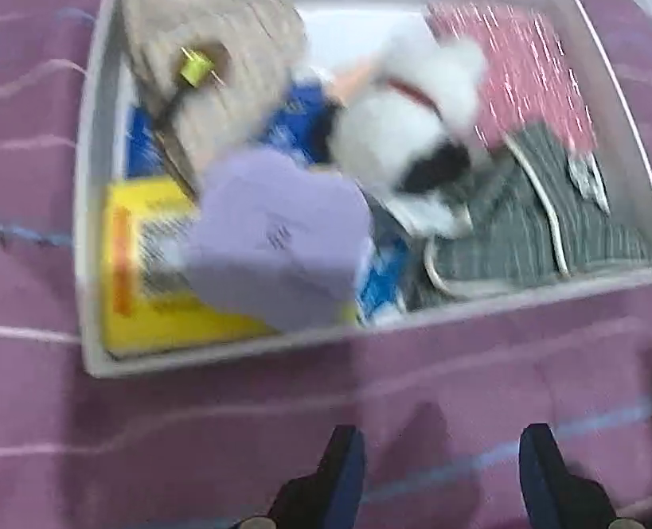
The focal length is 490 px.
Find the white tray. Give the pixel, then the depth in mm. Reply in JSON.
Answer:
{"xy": [95, 173], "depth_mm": 186}

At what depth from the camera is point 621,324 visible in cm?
19.8

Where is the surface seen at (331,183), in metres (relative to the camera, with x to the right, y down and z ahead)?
(0.002, -0.030, 0.184)

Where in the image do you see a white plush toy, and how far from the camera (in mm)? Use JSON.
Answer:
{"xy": [411, 109], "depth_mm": 188}

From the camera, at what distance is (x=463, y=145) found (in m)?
0.191

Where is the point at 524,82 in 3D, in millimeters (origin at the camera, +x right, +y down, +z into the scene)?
(100, -100, 233)

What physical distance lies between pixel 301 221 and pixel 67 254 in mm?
101

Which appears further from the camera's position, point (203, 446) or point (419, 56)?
point (419, 56)

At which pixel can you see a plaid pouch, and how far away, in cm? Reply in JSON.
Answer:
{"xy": [204, 55], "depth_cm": 17.9}

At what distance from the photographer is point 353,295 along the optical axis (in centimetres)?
17.5

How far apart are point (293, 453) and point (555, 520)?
4.42 inches

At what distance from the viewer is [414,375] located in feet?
0.614

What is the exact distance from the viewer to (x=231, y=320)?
174mm

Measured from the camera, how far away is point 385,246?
194mm

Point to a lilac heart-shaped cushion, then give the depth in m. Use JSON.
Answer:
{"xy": [278, 245], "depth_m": 0.170}

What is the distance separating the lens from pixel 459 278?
166 mm

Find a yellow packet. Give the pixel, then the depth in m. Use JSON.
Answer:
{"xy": [142, 285], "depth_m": 0.178}

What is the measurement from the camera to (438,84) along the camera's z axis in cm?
18.9

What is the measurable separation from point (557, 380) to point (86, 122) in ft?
0.742

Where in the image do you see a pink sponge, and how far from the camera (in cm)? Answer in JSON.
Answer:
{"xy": [524, 61], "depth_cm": 23.9}

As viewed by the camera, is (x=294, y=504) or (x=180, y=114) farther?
(x=180, y=114)

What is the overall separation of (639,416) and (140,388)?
0.688 ft
